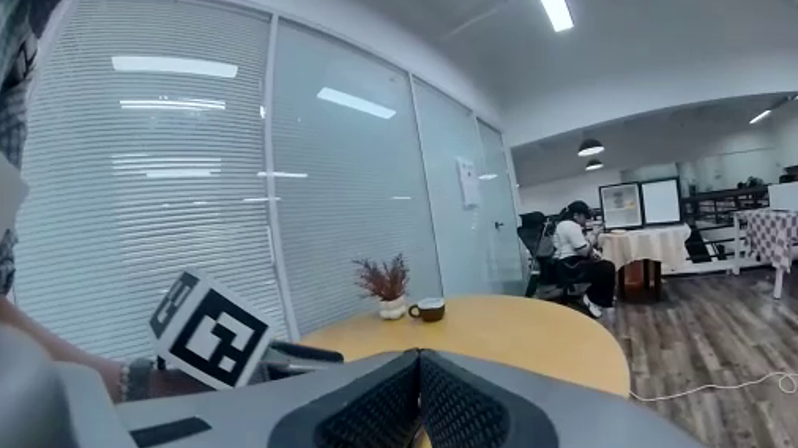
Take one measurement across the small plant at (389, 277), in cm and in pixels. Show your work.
Physical size ≈ 21.8 cm
Edges: (356, 282), (408, 275)
Size in the image = √((408 − 356)² + (282 − 275)²) = 52 px
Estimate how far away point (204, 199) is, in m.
0.712
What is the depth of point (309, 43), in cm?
105.4
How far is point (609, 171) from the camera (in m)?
3.728
